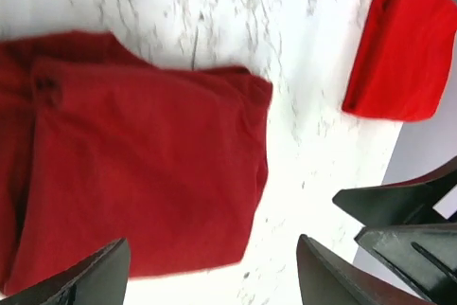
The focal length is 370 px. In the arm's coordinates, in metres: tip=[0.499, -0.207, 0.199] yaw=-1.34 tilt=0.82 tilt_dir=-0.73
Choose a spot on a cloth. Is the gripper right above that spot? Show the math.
Cloth: at (108, 146)
Spot straight below the gripper: (73, 157)
Offset right in the image ≈ 0.023 m
Offset up in the image ≈ 0.004 m
Image right, in the arm's axes = (cos(yaw), sin(yaw)) = (cos(-1.34), sin(-1.34)) = (0.229, -0.973)
Image up, in the arm's axes = (-sin(yaw), cos(yaw)) = (0.973, 0.229)
Move = offset right · image right + offset up · image up = 0.023 · (0.229, -0.973) + 0.004 · (0.973, 0.229) = (0.009, -0.021) m
Target = tip + move = (0.499, -0.207) + (0.009, -0.021) = (0.508, -0.228) m
Distance to move = √(0.009² + (-0.021)²) = 0.023 m
Lined up (within 0.02 m)? 0.023 ≥ 0.02, so no
